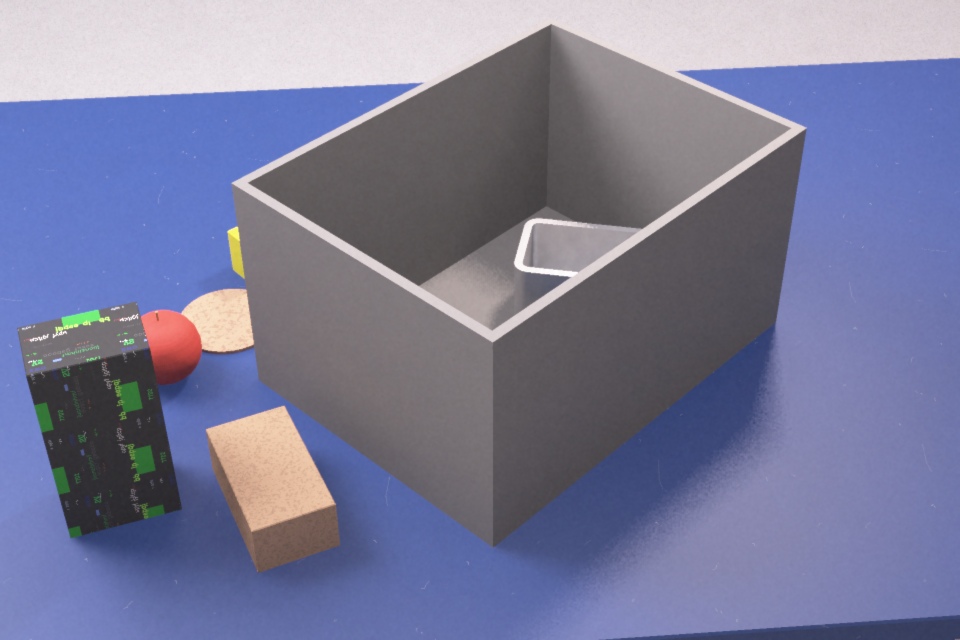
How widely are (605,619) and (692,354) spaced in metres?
0.282

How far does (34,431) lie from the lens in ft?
4.253

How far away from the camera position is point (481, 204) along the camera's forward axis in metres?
1.468

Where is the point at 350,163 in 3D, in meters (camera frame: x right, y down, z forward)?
(-0.116, -0.140, 1.293)

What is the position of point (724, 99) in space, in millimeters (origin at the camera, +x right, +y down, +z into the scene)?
(221, -199, 1308)

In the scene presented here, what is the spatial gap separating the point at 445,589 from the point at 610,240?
414 millimetres

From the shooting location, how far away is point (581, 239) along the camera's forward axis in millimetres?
1408

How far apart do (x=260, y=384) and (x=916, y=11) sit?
9.626 feet

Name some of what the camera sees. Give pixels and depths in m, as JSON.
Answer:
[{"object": "coaster", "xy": [222, 321], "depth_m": 1.408}]

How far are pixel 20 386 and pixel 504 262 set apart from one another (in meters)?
0.487

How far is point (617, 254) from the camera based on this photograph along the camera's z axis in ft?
3.699

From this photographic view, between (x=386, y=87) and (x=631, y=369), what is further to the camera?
(x=386, y=87)

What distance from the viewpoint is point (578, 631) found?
3.671ft

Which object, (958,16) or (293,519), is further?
(958,16)

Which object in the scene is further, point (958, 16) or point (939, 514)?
point (958, 16)

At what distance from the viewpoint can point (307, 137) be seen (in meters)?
1.674

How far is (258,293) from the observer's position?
1267 millimetres

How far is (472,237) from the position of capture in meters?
1.482
